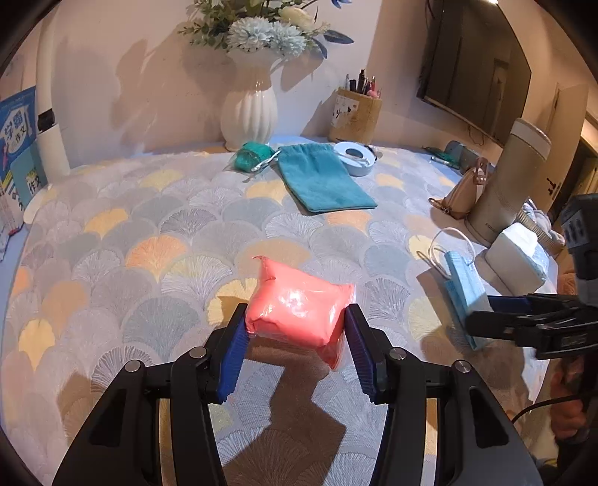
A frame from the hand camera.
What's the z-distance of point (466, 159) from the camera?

about 19.9 inches

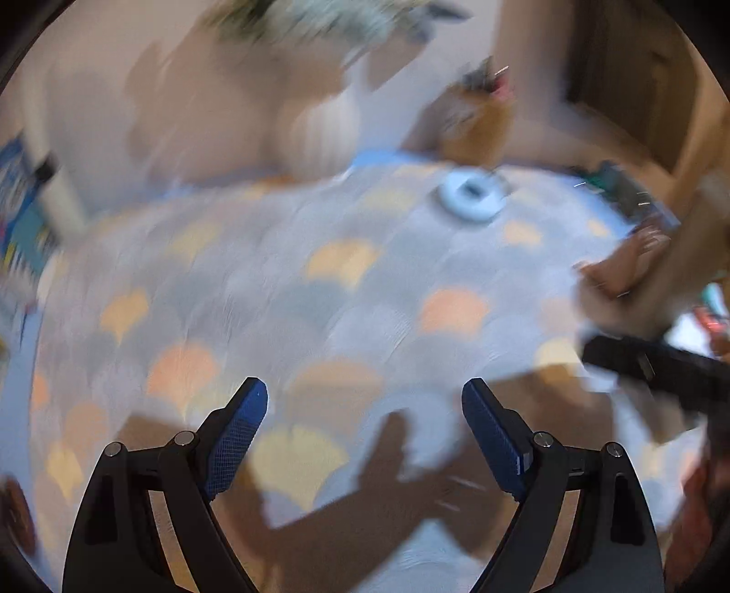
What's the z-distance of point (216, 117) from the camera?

about 9.9 inches

